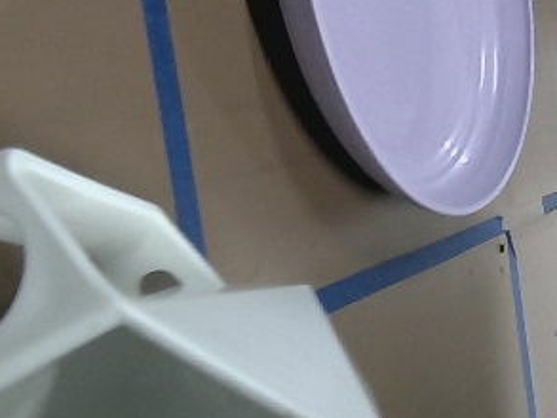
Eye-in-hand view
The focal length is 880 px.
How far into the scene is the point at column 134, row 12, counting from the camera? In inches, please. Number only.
9.5

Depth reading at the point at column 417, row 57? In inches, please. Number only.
14.5

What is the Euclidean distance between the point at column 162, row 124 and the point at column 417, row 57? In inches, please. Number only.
6.2

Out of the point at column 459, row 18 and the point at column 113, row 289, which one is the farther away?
point at column 459, row 18

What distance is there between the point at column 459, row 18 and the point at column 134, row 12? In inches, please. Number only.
8.2

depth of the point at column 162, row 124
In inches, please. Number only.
9.8

